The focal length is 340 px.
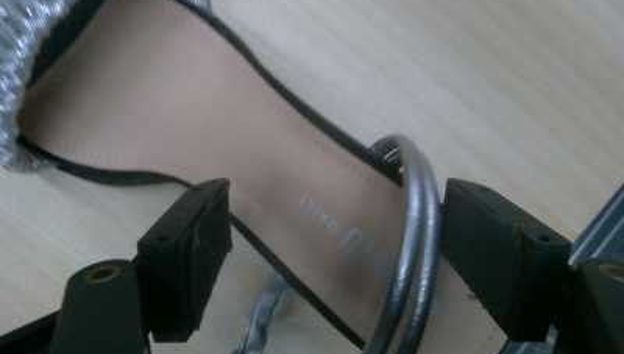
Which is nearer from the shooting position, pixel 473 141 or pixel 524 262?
pixel 524 262

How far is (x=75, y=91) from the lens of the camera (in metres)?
0.134

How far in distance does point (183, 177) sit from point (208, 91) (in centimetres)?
3.8

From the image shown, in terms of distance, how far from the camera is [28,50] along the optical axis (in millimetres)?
97

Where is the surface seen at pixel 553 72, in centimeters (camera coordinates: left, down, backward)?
(-11.0, -4.8, -15.6)

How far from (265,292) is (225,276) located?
20 millimetres

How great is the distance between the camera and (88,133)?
0.138 metres

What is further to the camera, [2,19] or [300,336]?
[300,336]

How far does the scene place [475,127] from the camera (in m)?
0.156

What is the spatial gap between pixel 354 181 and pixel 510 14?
0.106m

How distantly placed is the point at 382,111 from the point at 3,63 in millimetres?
134

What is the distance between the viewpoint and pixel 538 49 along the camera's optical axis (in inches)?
6.07

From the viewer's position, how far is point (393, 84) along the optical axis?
0.152 meters

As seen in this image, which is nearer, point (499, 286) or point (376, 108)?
point (499, 286)

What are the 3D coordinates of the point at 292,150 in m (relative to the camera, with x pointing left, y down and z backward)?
(0.008, -0.011, -0.137)

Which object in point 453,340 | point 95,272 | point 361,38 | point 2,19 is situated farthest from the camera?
point 361,38

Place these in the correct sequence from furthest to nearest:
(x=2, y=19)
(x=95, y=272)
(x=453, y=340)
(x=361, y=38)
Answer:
1. (x=361, y=38)
2. (x=453, y=340)
3. (x=2, y=19)
4. (x=95, y=272)

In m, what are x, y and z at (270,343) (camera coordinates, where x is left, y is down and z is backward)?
(0.020, 0.079, -0.160)

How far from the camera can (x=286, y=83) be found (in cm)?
15.0

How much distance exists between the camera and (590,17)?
0.154 m

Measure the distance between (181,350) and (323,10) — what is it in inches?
6.62

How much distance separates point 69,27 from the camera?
0.410 ft

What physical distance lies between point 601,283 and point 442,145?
10.1 cm
